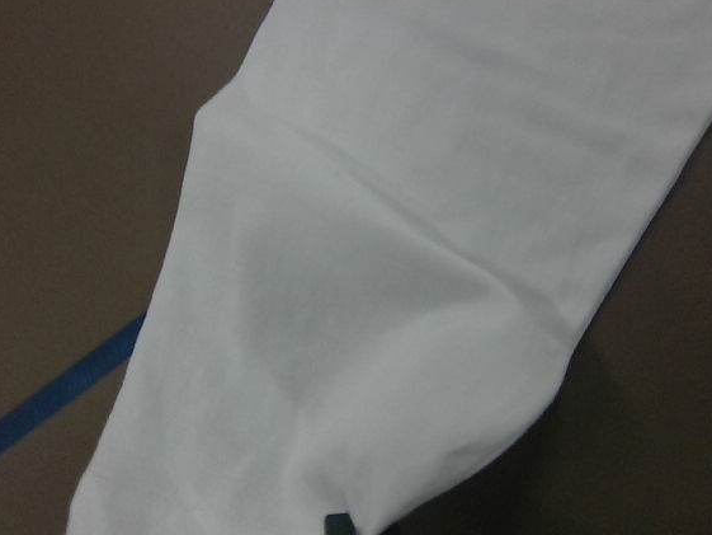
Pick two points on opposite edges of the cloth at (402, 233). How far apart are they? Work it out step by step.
Physical size ≈ 15.7 cm
Edges: (197, 117), (580, 334)
Size in pixels = √((580 − 197)² + (334 − 117)²) = 440 px
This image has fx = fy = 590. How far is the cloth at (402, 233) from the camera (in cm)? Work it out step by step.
Distance = focal length × physical size ÷ size in pixels = 590 × 15.7 ÷ 440 = 21.1 cm
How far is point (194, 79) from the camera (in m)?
0.233
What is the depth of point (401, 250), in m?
0.205
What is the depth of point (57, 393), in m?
0.197
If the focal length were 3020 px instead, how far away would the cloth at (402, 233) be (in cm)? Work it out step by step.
Distance = focal length × physical size ÷ size in pixels = 3020 × 15.7 ÷ 440 = 107.8 cm
